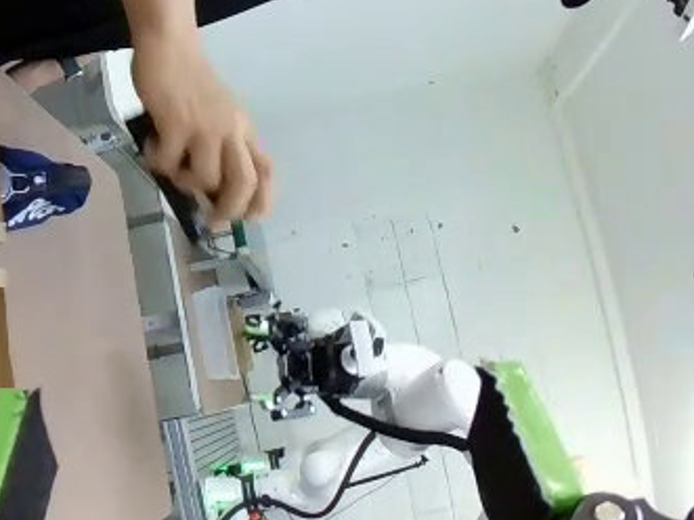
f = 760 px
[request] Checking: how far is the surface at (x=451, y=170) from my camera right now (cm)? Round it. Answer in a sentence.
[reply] The estimated depth of the surface at (x=451, y=170) from the camera is 392cm.
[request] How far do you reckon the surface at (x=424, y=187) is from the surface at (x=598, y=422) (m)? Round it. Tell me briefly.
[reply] Straight-line distance, the surface at (x=424, y=187) to the surface at (x=598, y=422): 1.47m.
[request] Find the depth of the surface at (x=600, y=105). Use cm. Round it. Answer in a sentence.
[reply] From the lens, the surface at (x=600, y=105) is about 357cm away.
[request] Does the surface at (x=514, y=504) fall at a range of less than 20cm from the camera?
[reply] yes
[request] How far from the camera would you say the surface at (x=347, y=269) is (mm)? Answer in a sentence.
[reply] In camera coordinates, the surface at (x=347, y=269) has a depth of 3732mm.
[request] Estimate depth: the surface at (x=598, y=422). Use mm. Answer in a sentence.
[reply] The camera is separated from the surface at (x=598, y=422) by 3541mm.
